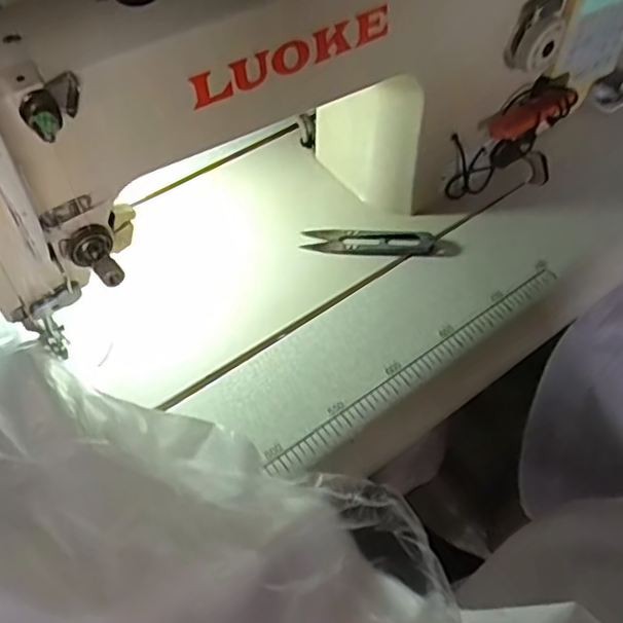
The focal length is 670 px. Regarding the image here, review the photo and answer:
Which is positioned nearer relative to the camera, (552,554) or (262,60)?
(262,60)

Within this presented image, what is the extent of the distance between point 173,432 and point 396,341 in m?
0.170

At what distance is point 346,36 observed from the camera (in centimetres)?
37.5

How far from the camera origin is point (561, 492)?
2.449 ft

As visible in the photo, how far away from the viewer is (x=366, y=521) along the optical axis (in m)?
0.393

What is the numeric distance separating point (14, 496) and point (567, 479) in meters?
0.598

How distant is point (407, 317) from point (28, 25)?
304 millimetres

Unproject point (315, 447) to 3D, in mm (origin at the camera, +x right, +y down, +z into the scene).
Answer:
(2, 87, 426)

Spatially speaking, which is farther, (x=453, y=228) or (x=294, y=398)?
(x=453, y=228)

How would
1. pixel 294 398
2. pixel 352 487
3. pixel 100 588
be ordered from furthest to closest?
pixel 294 398, pixel 352 487, pixel 100 588

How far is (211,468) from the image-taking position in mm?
370

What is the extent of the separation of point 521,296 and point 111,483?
320mm

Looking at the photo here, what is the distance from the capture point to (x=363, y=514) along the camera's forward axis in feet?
1.280

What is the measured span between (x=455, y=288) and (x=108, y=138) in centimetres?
28.2

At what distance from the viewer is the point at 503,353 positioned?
49.8 cm

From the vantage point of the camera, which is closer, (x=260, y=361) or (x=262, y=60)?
(x=262, y=60)

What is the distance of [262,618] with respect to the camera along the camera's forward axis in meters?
0.341

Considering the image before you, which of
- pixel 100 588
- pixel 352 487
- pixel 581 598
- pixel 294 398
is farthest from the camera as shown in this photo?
pixel 581 598

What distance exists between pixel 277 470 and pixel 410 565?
0.321 ft

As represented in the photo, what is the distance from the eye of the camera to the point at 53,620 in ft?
1.038

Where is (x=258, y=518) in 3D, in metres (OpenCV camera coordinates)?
(-0.029, 0.112, 0.361)

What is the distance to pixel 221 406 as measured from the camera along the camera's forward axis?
44.1cm

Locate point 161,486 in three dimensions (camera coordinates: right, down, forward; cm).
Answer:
(-8.0, 9.4, 35.7)
